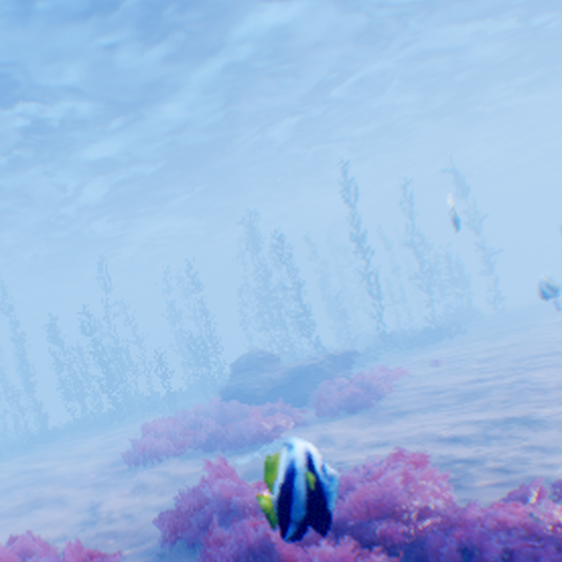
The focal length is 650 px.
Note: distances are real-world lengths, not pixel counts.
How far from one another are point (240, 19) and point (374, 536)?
21651mm

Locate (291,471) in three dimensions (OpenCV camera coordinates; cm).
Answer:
(4, 100, 335)

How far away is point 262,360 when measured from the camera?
19881 mm

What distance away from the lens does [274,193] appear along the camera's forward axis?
53.3 metres

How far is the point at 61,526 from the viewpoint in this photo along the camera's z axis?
31.1 feet

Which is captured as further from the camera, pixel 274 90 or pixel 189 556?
pixel 274 90

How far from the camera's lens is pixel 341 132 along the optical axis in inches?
1673

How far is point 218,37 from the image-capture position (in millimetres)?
24442

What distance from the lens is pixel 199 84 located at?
2776cm

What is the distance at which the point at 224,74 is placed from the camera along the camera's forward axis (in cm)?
2768

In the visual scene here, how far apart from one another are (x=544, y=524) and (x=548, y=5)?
32984 millimetres

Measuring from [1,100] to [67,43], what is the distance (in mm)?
3757

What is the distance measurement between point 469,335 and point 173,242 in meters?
37.4

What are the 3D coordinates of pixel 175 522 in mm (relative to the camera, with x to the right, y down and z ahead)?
(-1197, 2740, 6975)

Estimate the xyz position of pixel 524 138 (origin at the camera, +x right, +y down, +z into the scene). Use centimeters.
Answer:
(2024, -1172, 6503)

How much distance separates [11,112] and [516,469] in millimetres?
22407

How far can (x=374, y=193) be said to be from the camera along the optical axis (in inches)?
2695

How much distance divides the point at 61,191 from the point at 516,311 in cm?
2387

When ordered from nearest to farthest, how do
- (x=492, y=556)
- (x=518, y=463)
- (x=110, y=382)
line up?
(x=492, y=556), (x=518, y=463), (x=110, y=382)

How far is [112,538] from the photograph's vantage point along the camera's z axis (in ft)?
26.3

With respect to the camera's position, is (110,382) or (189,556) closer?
(189,556)

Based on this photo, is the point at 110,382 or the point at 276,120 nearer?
the point at 110,382

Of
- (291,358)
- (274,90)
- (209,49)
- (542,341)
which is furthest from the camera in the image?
(291,358)
